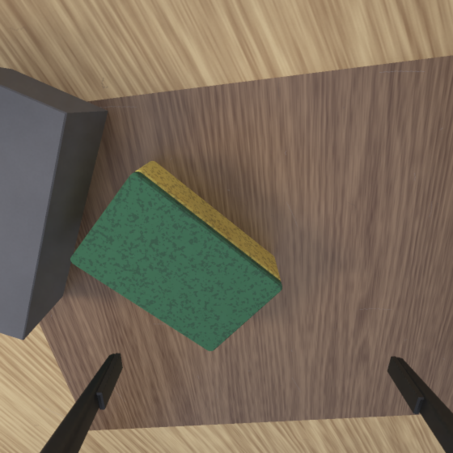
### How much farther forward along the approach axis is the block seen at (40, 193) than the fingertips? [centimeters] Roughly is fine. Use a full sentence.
Projected onto the approach axis, the distance from the fingertips to the block seen at (40, 193) comes to 5 centimeters.

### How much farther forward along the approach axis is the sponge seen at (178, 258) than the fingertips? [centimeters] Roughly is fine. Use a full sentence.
Projected onto the approach axis, the distance from the fingertips to the sponge seen at (178, 258) comes to 6 centimeters.

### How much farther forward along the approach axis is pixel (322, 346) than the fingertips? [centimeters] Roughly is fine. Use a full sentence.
Projected onto the approach axis, the distance from the fingertips to pixel (322, 346) comes to 10 centimeters.

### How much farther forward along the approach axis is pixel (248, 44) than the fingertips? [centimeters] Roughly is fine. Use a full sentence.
Projected onto the approach axis, the distance from the fingertips to pixel (248, 44) comes to 9 centimeters.

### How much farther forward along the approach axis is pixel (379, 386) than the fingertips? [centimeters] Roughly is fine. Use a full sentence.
Projected onto the approach axis, the distance from the fingertips to pixel (379, 386) comes to 10 centimeters.

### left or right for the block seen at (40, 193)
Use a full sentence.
To grasp the block seen at (40, 193), the jaws have to slide left.

